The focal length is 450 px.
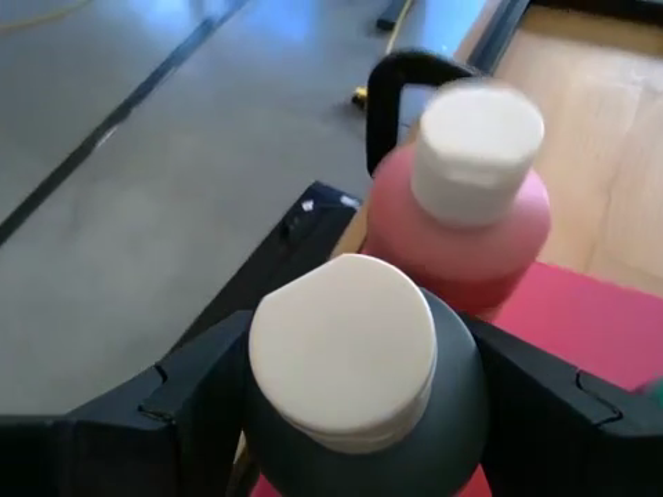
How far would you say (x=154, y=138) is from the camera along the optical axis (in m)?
1.542

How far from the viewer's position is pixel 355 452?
0.074 meters

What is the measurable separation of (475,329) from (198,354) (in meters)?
0.056

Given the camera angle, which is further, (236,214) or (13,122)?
(13,122)

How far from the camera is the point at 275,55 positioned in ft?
5.742

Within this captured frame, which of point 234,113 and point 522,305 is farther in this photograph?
point 234,113

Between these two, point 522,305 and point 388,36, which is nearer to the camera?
point 522,305

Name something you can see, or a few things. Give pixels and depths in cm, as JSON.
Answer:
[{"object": "cream cap", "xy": [343, 351], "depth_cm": 7.0}, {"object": "red bottle", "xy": [463, 207], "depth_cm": 11.3}]

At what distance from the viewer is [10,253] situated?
4.297ft

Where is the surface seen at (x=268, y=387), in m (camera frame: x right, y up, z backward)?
(-0.010, -0.021, -0.068)

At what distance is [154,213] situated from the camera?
4.487 feet

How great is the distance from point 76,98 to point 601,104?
1850mm

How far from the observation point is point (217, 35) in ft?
6.046

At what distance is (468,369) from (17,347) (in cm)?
139.8

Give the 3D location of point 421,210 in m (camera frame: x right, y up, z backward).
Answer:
(0.024, 0.010, -0.120)

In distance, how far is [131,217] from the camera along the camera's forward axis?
53.72 inches

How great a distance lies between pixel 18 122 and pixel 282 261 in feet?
5.055

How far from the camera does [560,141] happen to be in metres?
0.316
